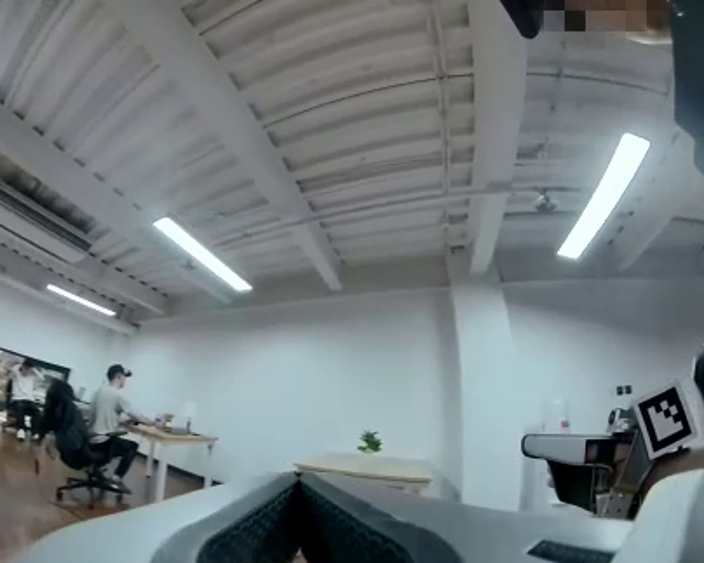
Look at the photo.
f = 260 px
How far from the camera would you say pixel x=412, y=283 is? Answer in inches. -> It's 112.9 in away.
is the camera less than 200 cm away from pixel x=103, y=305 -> No.
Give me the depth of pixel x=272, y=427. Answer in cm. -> It's 250.4 cm away.
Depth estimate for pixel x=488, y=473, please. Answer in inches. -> 69.7 in, roughly.
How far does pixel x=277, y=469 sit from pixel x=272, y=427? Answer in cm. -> Roughly 47.1 cm.
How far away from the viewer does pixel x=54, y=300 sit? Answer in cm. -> The depth is 253.3 cm.
